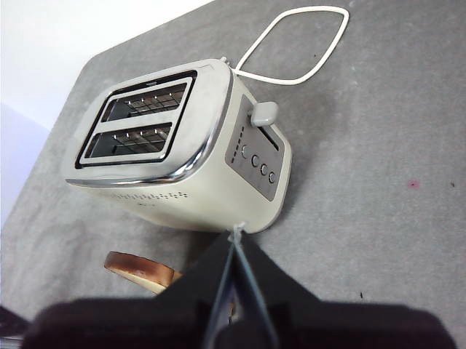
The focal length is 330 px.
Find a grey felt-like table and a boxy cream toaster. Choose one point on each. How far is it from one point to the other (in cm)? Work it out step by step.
Grey felt-like table: pixel (378, 189), depth ~ 38.4 cm
Boxy cream toaster: pixel (196, 171), depth ~ 30.2 cm
Gap across the image ~ 20.3 cm
Depth gap = 38.4 - 30.2 = 8.2 cm
Total distance = sqrt(gap across the image**2 + depth gap**2) = sqrt(20.3**2 + 8.2**2) = 21.9 cm
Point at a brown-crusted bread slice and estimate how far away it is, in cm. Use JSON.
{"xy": [142, 269], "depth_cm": 34.3}
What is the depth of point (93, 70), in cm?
98.9
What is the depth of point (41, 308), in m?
0.614
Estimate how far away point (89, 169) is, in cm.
37.9
